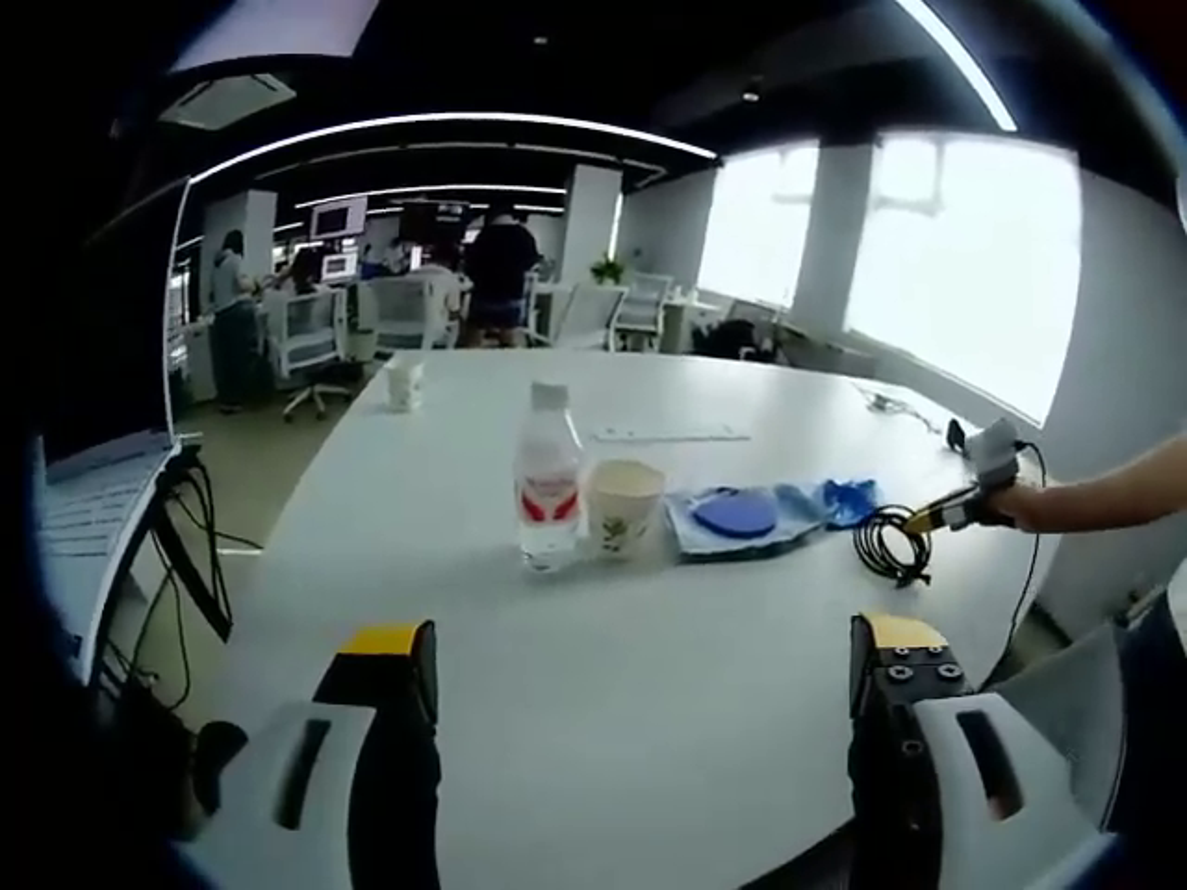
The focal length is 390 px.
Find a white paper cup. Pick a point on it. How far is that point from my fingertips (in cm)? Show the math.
Where the fingertips would meet: at (623, 606), depth ≈ 12.4 cm
White paper cup: at (624, 490), depth ≈ 35.4 cm
Forward = object depth - fingertip depth = 35.4 - 12.4 = 23.0 cm
Right of the fingertips ≈ -0.3 cm
Down from the fingertips ≈ -1.9 cm
Total distance = √(forward² + right² + down²) = √(23.0² + (-0.3)² + (-1.9)²) = 23.1 cm
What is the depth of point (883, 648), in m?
0.077
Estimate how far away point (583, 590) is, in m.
0.337
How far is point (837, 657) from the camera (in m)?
0.286
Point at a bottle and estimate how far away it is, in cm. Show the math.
Pixel: (549, 445)
Edges: (516, 477), (577, 477)
Size in the image = 577 - 516 = 61 px
Physical size ≈ 4.9 cm
Depth = focal length × physical size / size in the image = 390 × 4.9 / 61 = 31.3 cm
